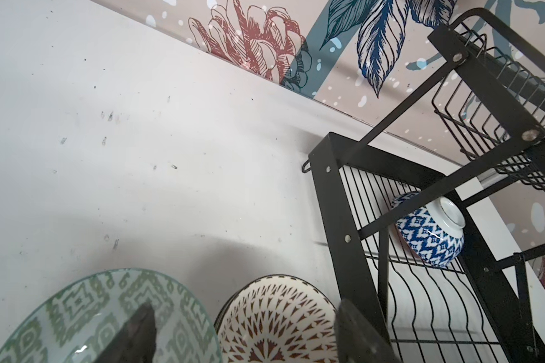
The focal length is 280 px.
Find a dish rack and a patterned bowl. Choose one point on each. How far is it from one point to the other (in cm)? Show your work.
Dish rack: pixel (458, 329), depth ≈ 37.2 cm
Patterned bowl: pixel (430, 228), depth ≈ 40.7 cm
Gap across the image ≈ 11.8 cm
Depth gap = 40.7 − 37.2 = 3.5 cm
Straight-line distance = √(gap across the image² + depth gap²) = √(11.8² + 3.5²) = 12.3 cm
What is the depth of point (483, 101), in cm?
24.1
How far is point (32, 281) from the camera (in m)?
0.225
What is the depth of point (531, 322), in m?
0.368
